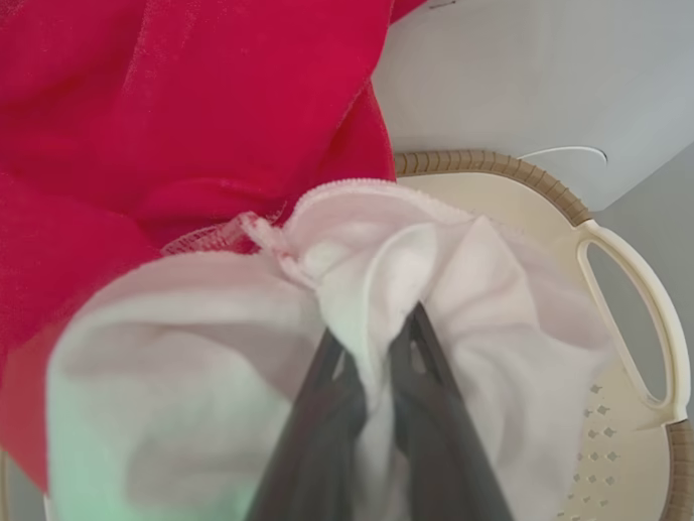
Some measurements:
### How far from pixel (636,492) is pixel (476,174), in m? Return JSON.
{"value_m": 0.180}

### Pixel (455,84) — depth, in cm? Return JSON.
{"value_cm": 22.1}

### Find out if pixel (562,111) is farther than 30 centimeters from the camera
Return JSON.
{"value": false}

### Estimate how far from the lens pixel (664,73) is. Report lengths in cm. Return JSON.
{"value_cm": 23.7}

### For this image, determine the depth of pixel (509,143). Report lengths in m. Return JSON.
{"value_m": 0.286}

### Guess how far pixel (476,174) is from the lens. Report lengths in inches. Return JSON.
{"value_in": 10.9}

